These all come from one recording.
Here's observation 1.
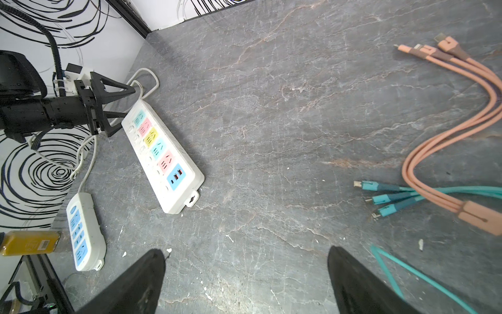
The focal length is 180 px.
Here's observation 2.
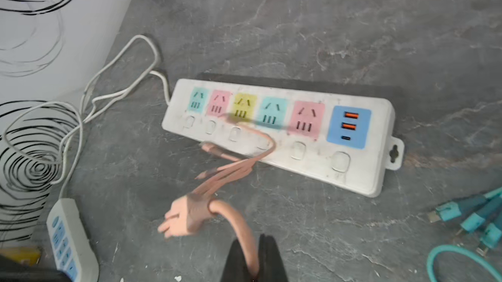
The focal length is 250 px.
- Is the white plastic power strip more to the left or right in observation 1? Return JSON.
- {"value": "left"}
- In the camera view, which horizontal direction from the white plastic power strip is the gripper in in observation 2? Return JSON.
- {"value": "left"}
